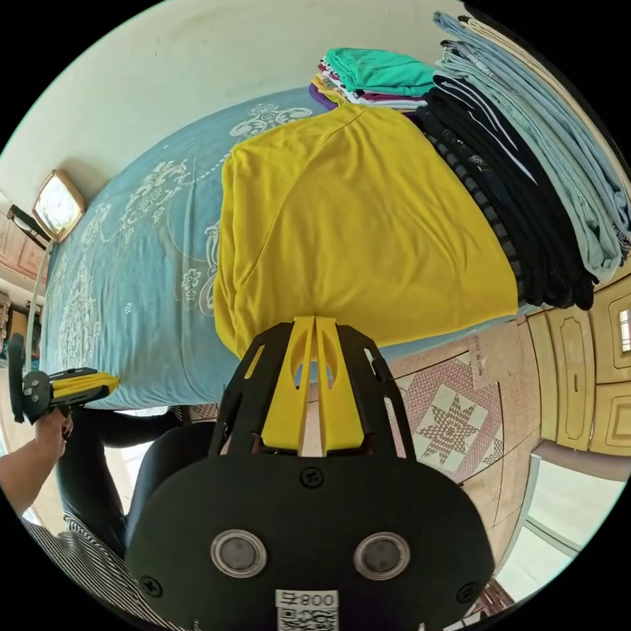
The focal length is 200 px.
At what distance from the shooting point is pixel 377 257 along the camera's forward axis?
175 mm

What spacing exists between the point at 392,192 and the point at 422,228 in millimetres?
55

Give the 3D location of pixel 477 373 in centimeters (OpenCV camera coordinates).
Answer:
(67.0, 23.2, 63.5)

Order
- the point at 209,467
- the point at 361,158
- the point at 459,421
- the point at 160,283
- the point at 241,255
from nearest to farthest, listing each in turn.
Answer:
the point at 209,467 → the point at 241,255 → the point at 361,158 → the point at 160,283 → the point at 459,421

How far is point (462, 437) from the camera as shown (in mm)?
581

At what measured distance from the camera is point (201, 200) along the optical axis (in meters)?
0.309

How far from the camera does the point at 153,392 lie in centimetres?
22.4

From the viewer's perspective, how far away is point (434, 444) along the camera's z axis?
1.939ft

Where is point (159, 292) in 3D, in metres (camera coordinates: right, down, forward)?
(-0.251, -0.040, 0.261)

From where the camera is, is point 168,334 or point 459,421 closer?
point 168,334

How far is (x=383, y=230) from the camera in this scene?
0.592 ft

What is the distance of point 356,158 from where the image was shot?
0.685 feet

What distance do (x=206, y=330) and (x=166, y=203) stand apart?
1.150ft

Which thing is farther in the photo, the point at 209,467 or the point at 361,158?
the point at 361,158

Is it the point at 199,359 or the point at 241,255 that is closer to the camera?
the point at 241,255

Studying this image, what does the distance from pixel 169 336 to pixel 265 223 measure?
0.669ft

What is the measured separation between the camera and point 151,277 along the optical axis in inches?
10.81

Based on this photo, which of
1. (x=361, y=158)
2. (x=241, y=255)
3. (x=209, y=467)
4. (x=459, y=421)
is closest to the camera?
(x=209, y=467)

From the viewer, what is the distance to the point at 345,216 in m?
0.183

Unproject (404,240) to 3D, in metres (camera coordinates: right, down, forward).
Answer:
(0.088, -0.074, 0.177)

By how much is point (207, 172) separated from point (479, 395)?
3.802 ft

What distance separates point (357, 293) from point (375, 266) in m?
0.033

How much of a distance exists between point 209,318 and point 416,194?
294 millimetres
